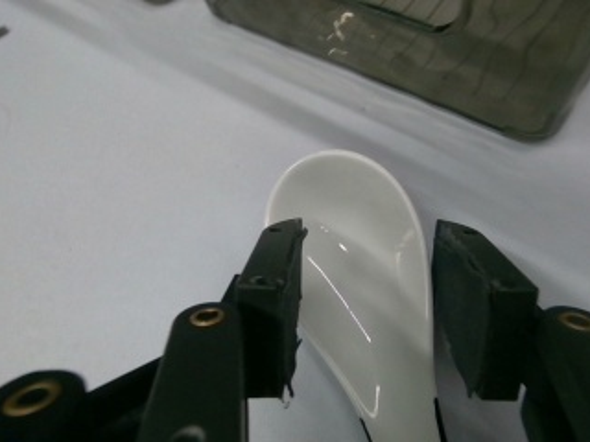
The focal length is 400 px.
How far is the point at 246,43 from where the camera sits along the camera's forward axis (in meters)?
0.17

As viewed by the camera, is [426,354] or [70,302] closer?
[426,354]

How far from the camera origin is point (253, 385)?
72 mm

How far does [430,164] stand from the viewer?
128 mm

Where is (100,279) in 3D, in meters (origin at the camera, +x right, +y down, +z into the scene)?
(-0.063, 0.019, 0.135)

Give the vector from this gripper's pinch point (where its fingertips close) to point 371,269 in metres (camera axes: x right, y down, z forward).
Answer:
(0.000, 0.005, -0.016)

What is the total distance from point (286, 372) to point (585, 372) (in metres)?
0.05

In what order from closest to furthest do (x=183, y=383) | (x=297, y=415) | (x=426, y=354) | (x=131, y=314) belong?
(x=183, y=383)
(x=426, y=354)
(x=297, y=415)
(x=131, y=314)

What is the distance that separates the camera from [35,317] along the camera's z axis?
13.5 centimetres

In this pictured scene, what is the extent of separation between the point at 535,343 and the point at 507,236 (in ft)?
0.19

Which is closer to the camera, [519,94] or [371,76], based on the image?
[519,94]

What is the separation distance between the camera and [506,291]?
64 mm

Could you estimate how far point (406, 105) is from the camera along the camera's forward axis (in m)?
0.14

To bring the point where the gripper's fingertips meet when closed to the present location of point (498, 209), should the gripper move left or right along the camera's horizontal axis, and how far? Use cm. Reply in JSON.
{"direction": "right", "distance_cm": 4.4}

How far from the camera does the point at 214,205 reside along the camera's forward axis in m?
0.14

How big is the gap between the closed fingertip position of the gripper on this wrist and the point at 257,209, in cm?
3.9

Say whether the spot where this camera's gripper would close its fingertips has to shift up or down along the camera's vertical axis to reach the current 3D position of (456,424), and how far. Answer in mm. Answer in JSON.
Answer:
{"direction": "down", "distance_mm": 38}

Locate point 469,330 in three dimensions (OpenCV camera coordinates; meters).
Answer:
(0.032, 0.020, 0.072)

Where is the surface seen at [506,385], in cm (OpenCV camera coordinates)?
(3.7, 2.9, 6.8)

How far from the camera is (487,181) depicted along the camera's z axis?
121 mm

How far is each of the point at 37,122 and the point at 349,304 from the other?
155 mm

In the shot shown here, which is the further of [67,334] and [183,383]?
[67,334]

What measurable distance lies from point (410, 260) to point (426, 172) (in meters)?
0.04

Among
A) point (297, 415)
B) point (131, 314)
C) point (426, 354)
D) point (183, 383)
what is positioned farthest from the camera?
point (131, 314)

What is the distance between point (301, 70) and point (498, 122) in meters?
0.07

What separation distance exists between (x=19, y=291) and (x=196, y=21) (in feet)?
0.42

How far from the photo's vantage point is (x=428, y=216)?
11.6 centimetres
